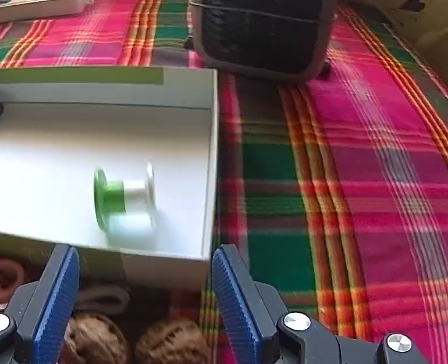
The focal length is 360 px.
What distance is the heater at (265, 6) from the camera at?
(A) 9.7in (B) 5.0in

(A) 9.7in

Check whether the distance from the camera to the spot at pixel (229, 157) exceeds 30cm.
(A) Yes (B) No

(B) No

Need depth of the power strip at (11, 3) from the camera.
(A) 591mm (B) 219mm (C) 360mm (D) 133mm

(C) 360mm

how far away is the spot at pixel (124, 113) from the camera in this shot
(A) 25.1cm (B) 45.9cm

(A) 25.1cm

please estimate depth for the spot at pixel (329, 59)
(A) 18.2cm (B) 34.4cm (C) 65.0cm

(B) 34.4cm

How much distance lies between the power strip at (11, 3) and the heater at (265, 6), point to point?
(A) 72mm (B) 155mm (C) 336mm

(C) 336mm

